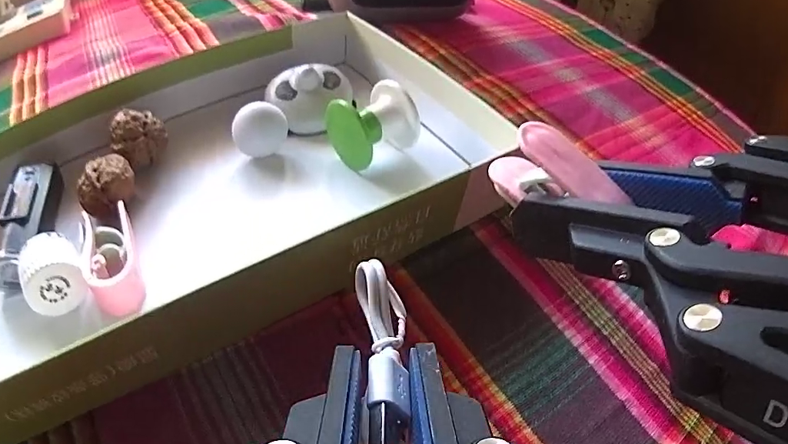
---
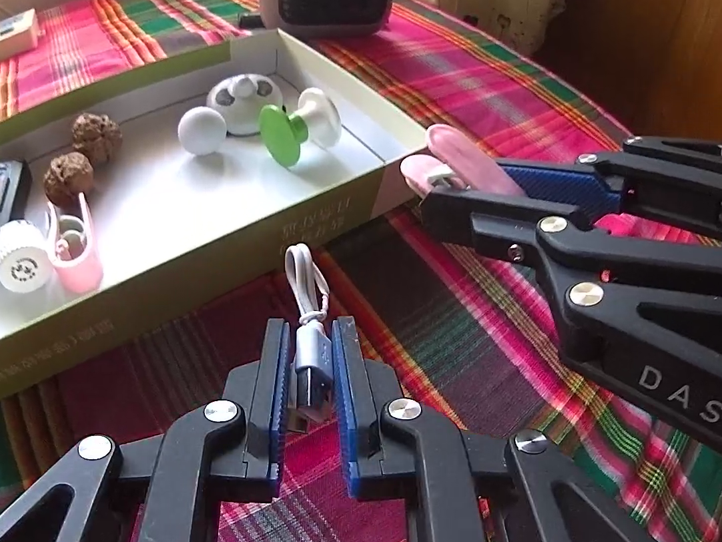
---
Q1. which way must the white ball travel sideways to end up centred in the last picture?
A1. Right.

